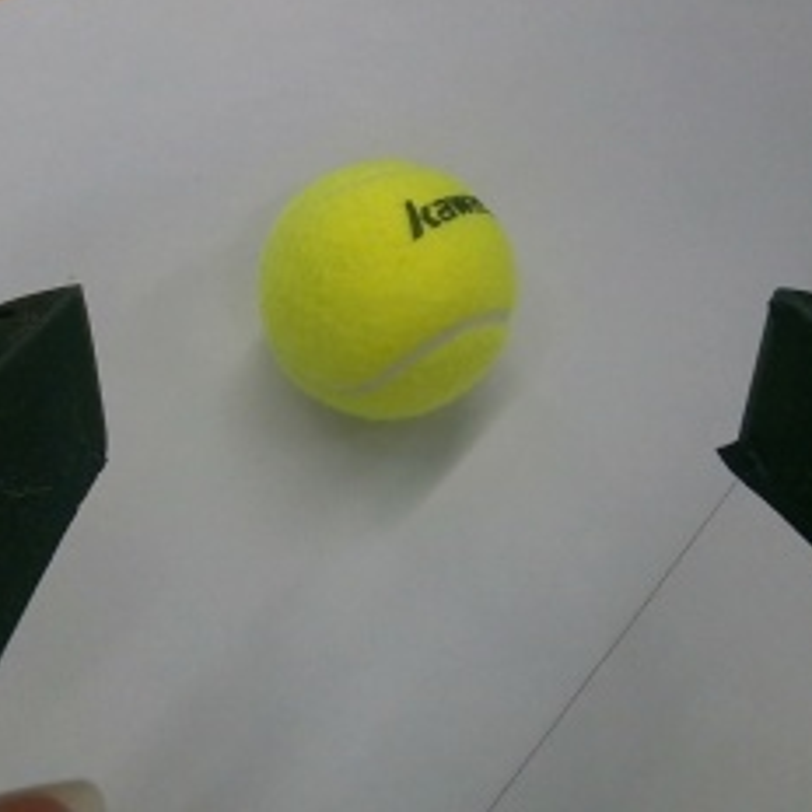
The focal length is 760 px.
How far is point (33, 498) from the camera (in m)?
0.082
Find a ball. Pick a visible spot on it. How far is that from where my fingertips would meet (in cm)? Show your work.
Where the fingertips would meet: at (408, 359), depth ≈ 10.8 cm
Ball: at (386, 288), depth ≈ 16.7 cm
Forward = object depth - fingertip depth = 16.7 - 10.8 = 5.9 cm
Right of the fingertips ≈ -0.2 cm
Down from the fingertips ≈ -1.8 cm
Straight-line distance = sqrt(forward^2 + right^2 + down^2) = sqrt(5.9^2 + (-0.2)^2 + (-1.8)^2) = 6.2 cm
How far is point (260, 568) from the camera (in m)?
0.192
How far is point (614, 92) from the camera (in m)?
0.300
